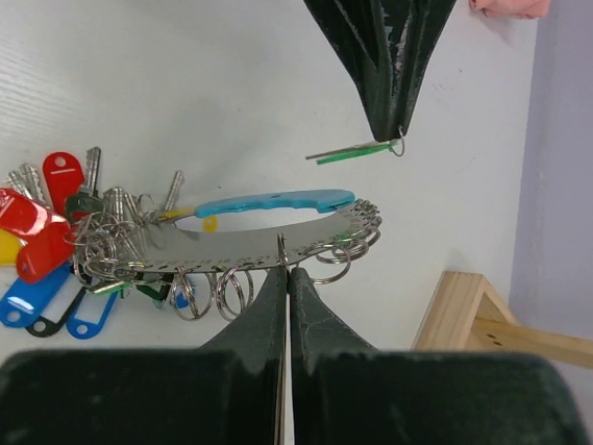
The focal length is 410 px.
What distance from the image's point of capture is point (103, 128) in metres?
0.266

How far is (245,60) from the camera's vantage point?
0.331 meters

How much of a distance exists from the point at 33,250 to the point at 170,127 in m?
0.121

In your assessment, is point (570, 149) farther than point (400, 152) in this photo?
Yes

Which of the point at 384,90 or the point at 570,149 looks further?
the point at 570,149

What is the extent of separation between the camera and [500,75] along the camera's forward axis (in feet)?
1.944

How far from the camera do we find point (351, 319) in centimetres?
40.7

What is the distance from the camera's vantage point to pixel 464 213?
53.5 cm

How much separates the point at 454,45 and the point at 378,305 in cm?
34.6

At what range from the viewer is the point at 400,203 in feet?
1.491

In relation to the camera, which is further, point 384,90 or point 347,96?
point 347,96

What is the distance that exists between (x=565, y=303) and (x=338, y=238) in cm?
56.6

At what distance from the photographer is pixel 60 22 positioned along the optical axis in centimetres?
25.1

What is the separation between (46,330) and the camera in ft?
0.797

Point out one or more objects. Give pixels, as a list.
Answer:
- green-headed key [349, 152]

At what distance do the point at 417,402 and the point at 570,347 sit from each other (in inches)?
20.69

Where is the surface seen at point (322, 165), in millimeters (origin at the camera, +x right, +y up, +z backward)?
(24, 54, -383)

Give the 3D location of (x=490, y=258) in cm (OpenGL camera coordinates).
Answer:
(27.7, -5.2, -57.8)
